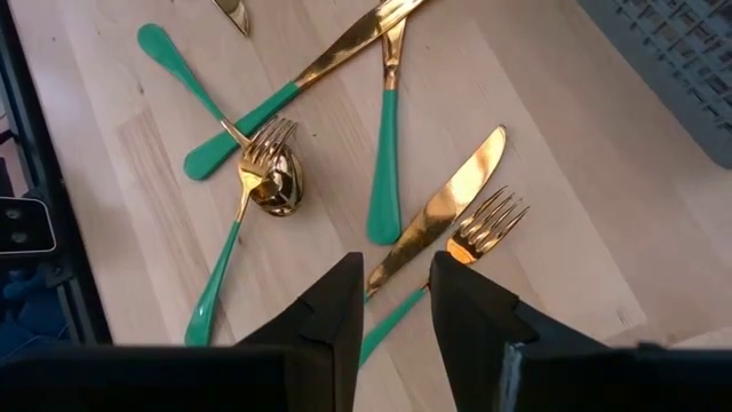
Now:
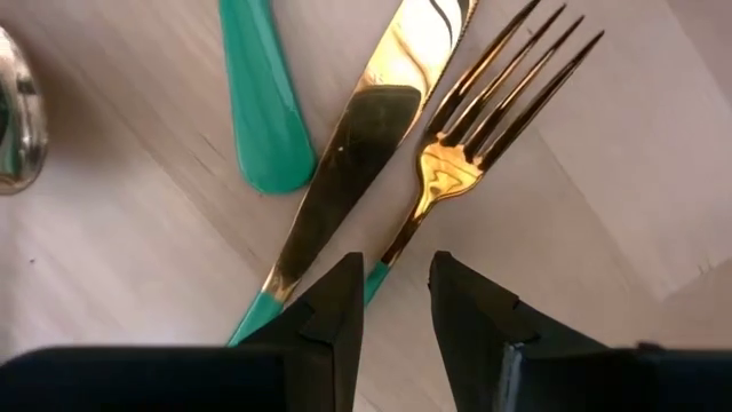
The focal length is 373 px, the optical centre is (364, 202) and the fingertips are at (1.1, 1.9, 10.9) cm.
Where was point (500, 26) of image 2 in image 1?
[488, 196]
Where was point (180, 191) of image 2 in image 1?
[337, 237]
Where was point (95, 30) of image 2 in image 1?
[321, 158]
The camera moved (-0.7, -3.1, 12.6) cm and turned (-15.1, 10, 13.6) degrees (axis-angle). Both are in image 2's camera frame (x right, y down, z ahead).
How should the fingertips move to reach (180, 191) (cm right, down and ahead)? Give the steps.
Same point in image 1: (337, 237)
Lens distortion: small
With the camera's turn undone = (337, 237) rotated by (15.1, -10, -13.6) degrees = (267, 152)
Shift in x = 267 − 180 = 87 px
Pixels from centre = 267 − 364 = -97 px
Depth = (focal length × move right − pixels from centre × move ahead) ÷ shift = (373 × (-0.7) − (-97) × 12.6) ÷ 87 = (-261.1 − (-1222.2)) ÷ 87 = 961.1 ÷ 87 = 11.0 cm
Right of the camera = (x − centre x) × depth ÷ focal length = (180 − 364) × 11.0 ÷ 373 = -5.4 cm
Down from the camera = (y − centre y) × depth ÷ focal length = (191 − 202) × 11.0 ÷ 373 = -0.3 cm
Offset = (right, down, depth) − fingertips = (-5.4, -0.3, 11.0) − (1.1, 1.9, 10.9) = (-6.5, -2.2, 0.1) cm
If I closed now, would that point be between the fingertips? no
